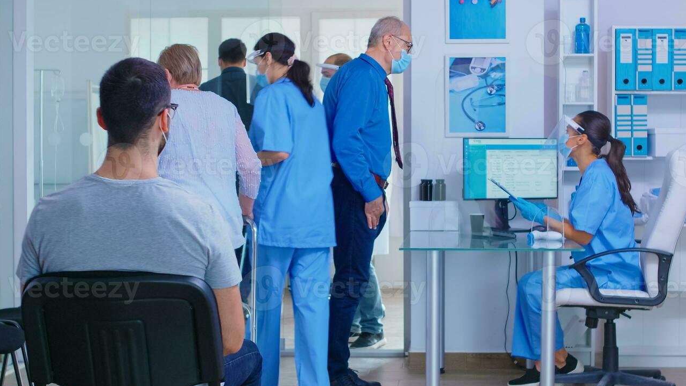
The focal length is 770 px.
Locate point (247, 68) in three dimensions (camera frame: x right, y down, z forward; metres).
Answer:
(-0.53, -0.70, 4.32)

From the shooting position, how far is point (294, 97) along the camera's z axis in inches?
129

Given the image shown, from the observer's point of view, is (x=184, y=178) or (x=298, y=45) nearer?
(x=184, y=178)

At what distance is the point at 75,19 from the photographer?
4401mm

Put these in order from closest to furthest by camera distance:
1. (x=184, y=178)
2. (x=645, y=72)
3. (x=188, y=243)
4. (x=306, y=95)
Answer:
(x=188, y=243) < (x=184, y=178) < (x=306, y=95) < (x=645, y=72)

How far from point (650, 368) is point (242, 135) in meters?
2.52

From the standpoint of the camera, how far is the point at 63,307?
1.64 meters

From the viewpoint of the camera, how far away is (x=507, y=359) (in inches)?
163

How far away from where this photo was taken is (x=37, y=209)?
1.70 meters

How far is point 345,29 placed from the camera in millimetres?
4314

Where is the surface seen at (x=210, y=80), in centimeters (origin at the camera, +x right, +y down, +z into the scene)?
(-74, -63, 432)

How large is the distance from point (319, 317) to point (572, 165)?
1821mm

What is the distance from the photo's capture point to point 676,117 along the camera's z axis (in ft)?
14.0

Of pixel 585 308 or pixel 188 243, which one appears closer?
pixel 188 243

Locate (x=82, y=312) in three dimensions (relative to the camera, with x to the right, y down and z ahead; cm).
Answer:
(-55, 25, 164)

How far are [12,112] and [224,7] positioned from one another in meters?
1.29

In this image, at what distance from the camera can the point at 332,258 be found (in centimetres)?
444

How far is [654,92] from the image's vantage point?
408cm

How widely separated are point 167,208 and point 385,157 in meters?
1.91

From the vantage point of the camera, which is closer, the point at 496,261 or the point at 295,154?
the point at 295,154

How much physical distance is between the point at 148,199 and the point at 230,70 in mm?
2753

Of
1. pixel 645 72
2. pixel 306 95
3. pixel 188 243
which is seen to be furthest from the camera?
pixel 645 72

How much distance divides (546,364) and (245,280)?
1.43 meters
